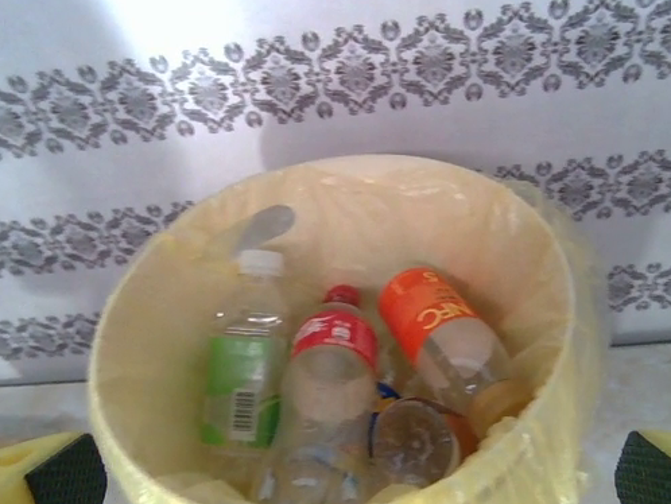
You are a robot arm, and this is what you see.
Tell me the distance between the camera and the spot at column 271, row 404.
about 35.8 cm
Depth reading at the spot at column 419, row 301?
about 37.3 cm
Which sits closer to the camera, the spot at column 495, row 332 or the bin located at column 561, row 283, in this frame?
the bin located at column 561, row 283
